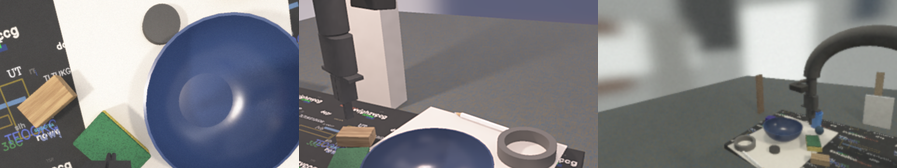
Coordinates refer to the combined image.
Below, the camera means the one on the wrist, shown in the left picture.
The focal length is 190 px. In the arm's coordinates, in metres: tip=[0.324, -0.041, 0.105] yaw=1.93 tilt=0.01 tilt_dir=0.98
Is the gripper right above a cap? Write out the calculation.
Cap: at (160, 24)
Where the gripper would land: (115, 137)
Offset right in the picture ≈ 0.055 m
Offset up in the picture ≈ 0.145 m
Picture right, in the arm's axes = (cos(yaw), sin(yaw)) = (cos(1.93), sin(1.93)) = (-0.352, 0.936)
Picture up, in the arm's axes = (-sin(yaw), cos(yaw)) = (-0.936, -0.352)
Move = offset right × picture right + offset up × picture up = 0.055 × (-0.352, 0.936) + 0.145 × (-0.936, -0.352) = (-0.155, 0.000) m
New position = tip + move = (0.324, -0.041) + (-0.155, 0.000) = (0.169, -0.041) m
Length of the move = √((-0.155)² + 0.000²) = 0.155 m
Lined up (within 0.02 m)? 0.155 ≥ 0.02, so no
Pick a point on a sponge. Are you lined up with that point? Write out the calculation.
Sponge: at (111, 141)
Where the gripper would land: (115, 137)
Offset right in the picture ≈ -0.005 m
Offset up in the picture ≈ -0.005 m
Picture right, in the arm's axes = (cos(yaw), sin(yaw)) = (cos(1.93), sin(1.93)) = (-0.352, 0.936)
Picture up, in the arm's axes = (-sin(yaw), cos(yaw)) = (-0.936, -0.352)
Move = offset right × picture right + offset up × picture up = -0.005 × (-0.352, 0.936) + (-0.005) × (-0.936, -0.352) = (0.006, -0.003) m
New position = tip + move = (0.324, -0.041) + (0.006, -0.003) = (0.330, -0.044) m
Length of the move = √(0.006² + (-0.003)²) = 0.007 m
Lined up (within 0.02 m)? 0.007 < 0.02, so yes
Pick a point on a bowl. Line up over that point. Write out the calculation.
Bowl: at (229, 98)
Where the gripper would land: (115, 137)
Offset right in the picture ≈ 0.156 m
Offset up in the picture ≈ 0.050 m
Picture right, in the arm's axes = (cos(yaw), sin(yaw)) = (cos(1.93), sin(1.93)) = (-0.352, 0.936)
Picture up, in the arm's axes = (-sin(yaw), cos(yaw)) = (-0.936, -0.352)
Move = offset right × picture right + offset up × picture up = 0.156 × (-0.352, 0.936) + 0.050 × (-0.936, -0.352) = (-0.102, 0.128) m
New position = tip + move = (0.324, -0.041) + (-0.102, 0.128) = (0.222, 0.087) m
Length of the move = √((-0.102)² + 0.128²) = 0.164 m
Lined up already (within 0.02 m)? 0.164 ≥ 0.02, so no
